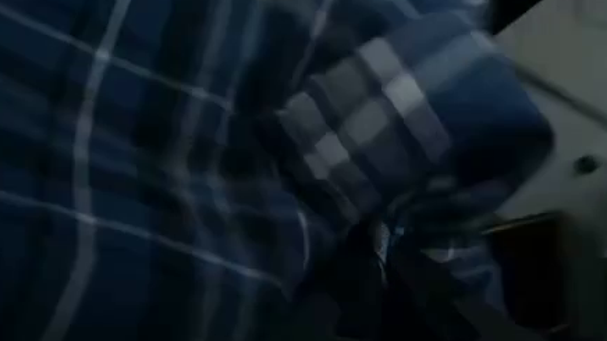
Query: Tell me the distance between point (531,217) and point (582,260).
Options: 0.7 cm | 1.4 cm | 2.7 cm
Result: 2.7 cm
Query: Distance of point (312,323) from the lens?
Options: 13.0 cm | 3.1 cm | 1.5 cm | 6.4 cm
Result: 6.4 cm
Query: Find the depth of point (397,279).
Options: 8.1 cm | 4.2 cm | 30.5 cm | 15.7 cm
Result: 8.1 cm
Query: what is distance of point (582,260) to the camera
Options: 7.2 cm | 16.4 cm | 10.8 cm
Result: 16.4 cm
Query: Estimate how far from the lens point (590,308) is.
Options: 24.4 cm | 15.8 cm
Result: 15.8 cm
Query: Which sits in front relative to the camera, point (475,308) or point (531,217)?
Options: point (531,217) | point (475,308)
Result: point (475,308)
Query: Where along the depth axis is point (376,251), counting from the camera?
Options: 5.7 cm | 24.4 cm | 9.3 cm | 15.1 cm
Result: 9.3 cm
